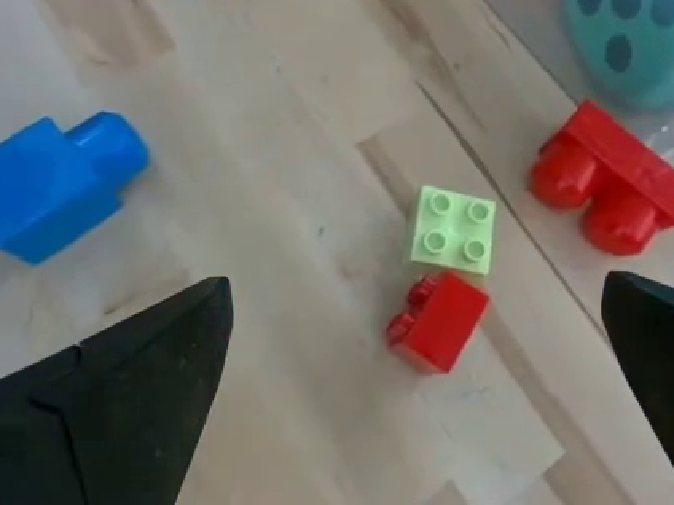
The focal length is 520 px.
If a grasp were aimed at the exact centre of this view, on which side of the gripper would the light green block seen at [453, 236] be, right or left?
right
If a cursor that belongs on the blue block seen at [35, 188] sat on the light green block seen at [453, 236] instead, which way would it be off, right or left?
right
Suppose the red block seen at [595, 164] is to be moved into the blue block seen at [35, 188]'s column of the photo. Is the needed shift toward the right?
no
